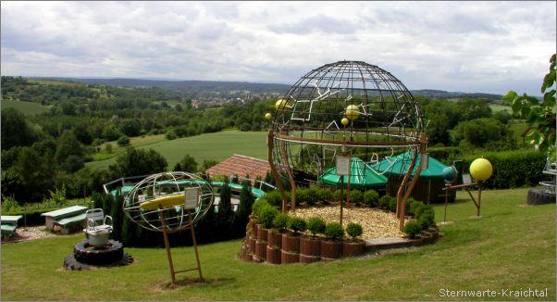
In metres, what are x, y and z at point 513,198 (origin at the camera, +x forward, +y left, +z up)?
(19.83, -10.11, -2.05)

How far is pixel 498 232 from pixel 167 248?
789cm

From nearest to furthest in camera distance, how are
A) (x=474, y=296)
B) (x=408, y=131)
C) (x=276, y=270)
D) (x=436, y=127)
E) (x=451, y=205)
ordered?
(x=474, y=296) → (x=276, y=270) → (x=408, y=131) → (x=451, y=205) → (x=436, y=127)

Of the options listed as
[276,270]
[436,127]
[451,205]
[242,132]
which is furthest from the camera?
[242,132]

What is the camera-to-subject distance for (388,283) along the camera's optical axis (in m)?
7.67

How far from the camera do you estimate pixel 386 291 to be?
728cm

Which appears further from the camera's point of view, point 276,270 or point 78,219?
point 78,219

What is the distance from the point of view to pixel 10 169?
130ft

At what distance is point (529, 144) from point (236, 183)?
69.9 ft

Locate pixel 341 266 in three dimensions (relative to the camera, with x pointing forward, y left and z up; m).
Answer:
(9.32, -1.28, -2.33)

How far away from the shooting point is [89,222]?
1420 cm

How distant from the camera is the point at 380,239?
417 inches

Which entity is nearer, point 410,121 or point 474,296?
point 474,296

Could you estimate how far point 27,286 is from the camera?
31.6 feet

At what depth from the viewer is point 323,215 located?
13023 millimetres

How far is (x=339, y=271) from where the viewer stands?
886cm

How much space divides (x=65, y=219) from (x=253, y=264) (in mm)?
13200

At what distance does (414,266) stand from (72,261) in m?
8.82

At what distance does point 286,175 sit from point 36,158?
34.0 m

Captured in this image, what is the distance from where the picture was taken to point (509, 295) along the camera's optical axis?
258 inches

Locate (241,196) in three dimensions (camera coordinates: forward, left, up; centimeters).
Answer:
(1723, 137, -172)

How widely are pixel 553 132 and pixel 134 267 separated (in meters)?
10.2

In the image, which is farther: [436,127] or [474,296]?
[436,127]
